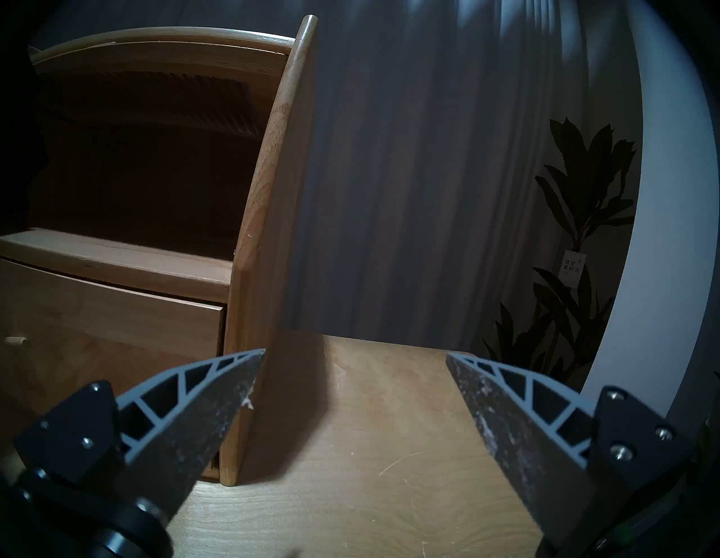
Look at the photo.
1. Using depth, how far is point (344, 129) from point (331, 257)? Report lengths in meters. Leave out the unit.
0.492
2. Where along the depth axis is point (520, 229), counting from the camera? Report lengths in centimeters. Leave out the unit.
116.0
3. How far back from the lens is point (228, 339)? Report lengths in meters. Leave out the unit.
0.171
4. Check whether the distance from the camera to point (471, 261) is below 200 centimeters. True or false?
True
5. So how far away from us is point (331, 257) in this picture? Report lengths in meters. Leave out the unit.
1.076
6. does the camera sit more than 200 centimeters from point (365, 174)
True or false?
False
